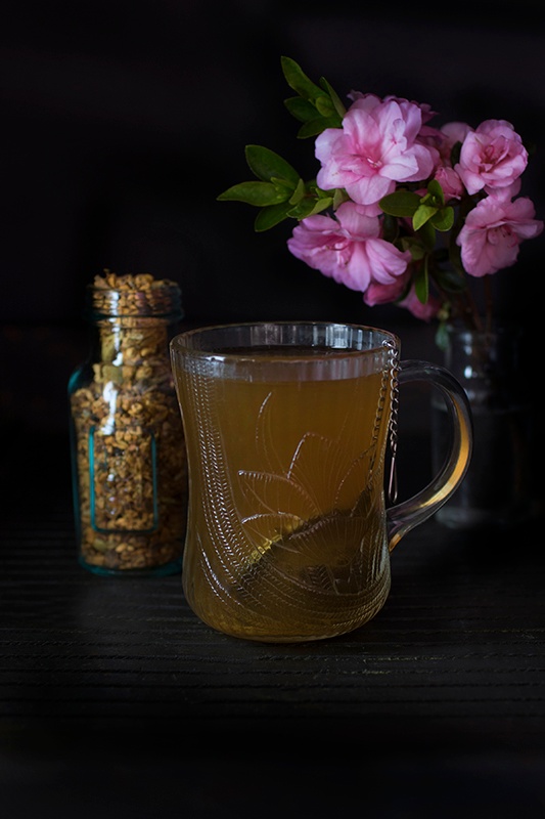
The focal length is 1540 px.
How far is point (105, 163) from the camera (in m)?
0.726
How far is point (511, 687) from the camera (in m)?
0.529
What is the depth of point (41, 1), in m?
0.705
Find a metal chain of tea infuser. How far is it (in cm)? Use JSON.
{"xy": [393, 423], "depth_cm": 57.9}
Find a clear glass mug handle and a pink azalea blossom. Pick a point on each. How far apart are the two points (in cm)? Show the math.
Clear glass mug handle: at (452, 460), depth ≈ 58.5 cm
Pink azalea blossom: at (348, 248), depth ≈ 61.6 cm
Gap in the image plane ≈ 9.2 cm
Depth gap = 61.6 − 58.5 = 3.1 cm
Distance = √(gap in the image plane² + depth gap²) = √(9.2² + 3.1²) = 9.7 cm
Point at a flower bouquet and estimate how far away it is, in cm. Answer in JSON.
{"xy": [396, 199], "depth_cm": 58.8}
